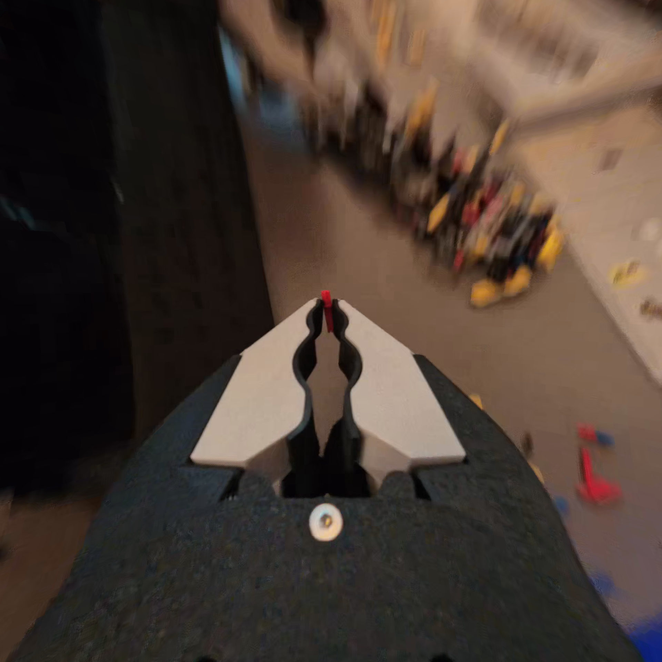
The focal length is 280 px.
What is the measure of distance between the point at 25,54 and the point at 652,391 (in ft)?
2.319

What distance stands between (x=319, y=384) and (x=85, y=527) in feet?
3.163

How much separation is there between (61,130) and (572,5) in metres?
0.625

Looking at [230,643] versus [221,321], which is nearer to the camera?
[230,643]

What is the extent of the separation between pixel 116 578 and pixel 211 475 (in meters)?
0.020

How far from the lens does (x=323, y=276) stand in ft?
0.777

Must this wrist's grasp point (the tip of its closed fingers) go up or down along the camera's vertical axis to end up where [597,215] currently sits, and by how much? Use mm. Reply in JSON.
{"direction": "up", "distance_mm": 97}

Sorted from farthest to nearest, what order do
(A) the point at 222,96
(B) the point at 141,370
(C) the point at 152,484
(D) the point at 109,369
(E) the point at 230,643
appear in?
(D) the point at 109,369
(A) the point at 222,96
(B) the point at 141,370
(C) the point at 152,484
(E) the point at 230,643

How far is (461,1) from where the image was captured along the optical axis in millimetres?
324

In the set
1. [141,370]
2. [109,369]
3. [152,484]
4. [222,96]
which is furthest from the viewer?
[109,369]

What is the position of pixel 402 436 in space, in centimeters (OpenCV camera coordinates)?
(1.8, 2.6, 6.9)

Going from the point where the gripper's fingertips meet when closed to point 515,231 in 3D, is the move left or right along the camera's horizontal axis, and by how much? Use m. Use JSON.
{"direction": "right", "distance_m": 0.154}

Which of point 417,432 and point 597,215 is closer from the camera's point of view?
point 417,432

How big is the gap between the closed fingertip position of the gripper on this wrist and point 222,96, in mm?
241

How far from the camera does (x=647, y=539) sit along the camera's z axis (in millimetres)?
200

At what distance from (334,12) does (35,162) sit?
1.287 feet

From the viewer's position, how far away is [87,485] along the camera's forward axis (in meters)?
0.705

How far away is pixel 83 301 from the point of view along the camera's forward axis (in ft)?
0.955

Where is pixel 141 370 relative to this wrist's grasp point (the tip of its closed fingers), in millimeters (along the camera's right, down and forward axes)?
(-127, 42, 36)

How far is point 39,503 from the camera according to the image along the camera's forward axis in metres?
0.745

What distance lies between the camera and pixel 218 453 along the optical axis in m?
0.065

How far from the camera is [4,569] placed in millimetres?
708

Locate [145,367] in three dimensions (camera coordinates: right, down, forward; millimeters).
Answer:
(-126, 25, 189)

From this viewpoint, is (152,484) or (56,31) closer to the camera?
(152,484)

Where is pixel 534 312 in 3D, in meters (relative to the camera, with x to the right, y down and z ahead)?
(0.177, -0.016, 0.242)

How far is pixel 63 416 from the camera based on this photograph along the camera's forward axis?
31.1cm

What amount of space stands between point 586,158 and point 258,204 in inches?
13.06
